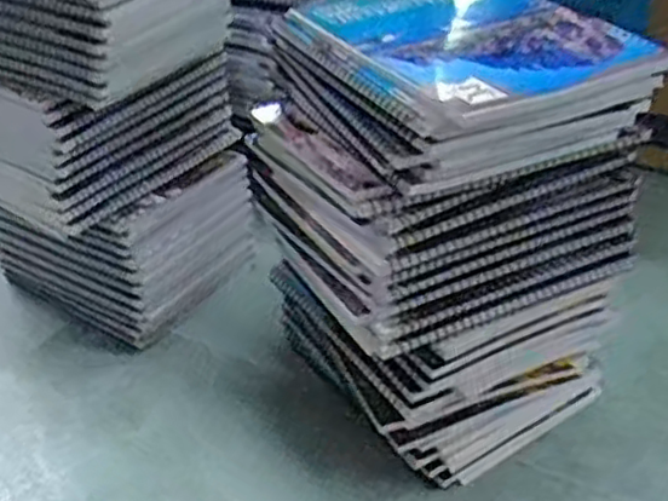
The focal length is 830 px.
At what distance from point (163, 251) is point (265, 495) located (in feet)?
0.759

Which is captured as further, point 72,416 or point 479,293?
point 72,416

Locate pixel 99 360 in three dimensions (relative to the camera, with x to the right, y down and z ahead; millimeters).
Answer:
(-201, 94, 701)

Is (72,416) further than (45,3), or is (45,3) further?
(72,416)

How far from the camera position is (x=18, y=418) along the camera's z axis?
637 mm

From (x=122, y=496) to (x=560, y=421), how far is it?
0.326m

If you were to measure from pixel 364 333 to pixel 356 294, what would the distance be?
0.082ft

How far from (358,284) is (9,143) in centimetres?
31.4

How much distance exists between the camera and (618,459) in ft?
1.993

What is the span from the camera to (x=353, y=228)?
0.485 meters

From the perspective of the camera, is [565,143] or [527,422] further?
[527,422]

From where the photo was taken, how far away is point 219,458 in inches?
23.82

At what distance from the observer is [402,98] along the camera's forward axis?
17.17 inches

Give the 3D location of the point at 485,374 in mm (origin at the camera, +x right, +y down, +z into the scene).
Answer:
(100, 82, 552)

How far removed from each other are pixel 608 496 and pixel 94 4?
0.479m

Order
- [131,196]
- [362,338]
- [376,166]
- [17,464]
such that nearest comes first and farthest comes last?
1. [376,166]
2. [362,338]
3. [17,464]
4. [131,196]

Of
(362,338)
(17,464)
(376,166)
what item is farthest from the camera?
(17,464)

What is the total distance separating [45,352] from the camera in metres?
0.707

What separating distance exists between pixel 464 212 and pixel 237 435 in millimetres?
259

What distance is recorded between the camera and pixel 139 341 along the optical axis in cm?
71.0

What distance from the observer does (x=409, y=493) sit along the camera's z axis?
1.872 feet

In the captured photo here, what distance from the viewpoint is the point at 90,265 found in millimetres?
670

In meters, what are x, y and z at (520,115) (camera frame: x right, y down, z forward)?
(0.098, -0.071, 0.440)
